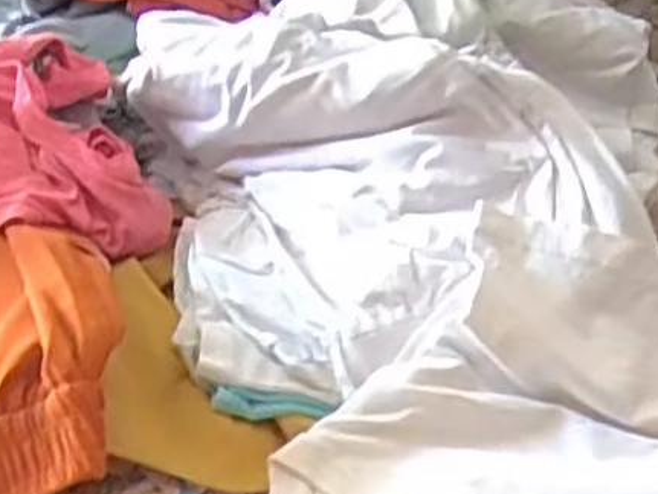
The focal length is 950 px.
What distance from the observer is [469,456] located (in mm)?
530

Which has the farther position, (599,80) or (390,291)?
(599,80)

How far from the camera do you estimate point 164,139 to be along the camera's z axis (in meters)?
0.788

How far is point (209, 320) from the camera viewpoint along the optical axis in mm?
596

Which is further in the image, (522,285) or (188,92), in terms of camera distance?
(188,92)

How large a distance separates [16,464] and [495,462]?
25.1 cm

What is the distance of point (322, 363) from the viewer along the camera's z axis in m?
0.582

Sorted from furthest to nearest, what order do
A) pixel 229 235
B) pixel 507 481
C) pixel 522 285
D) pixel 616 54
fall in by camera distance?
pixel 616 54, pixel 229 235, pixel 522 285, pixel 507 481

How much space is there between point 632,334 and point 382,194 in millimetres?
182

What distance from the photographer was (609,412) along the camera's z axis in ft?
1.779

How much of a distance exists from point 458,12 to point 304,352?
292 mm

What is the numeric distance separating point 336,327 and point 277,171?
16.8 centimetres

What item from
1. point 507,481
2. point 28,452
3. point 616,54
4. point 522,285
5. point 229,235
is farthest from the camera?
point 616,54

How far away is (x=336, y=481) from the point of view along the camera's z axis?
522 millimetres

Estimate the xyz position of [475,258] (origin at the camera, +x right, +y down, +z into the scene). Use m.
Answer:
(0.087, 0.007, 0.560)

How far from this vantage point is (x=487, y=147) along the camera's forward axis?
63.5 cm

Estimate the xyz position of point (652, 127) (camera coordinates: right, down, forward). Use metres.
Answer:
(0.263, -0.097, 0.763)

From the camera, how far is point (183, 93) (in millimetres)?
701

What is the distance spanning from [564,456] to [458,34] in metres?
0.340

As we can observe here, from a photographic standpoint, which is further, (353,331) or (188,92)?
(188,92)

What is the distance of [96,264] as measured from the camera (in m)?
0.565

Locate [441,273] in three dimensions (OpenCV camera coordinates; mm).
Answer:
(71, 17, 595)

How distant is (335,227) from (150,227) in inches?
5.46
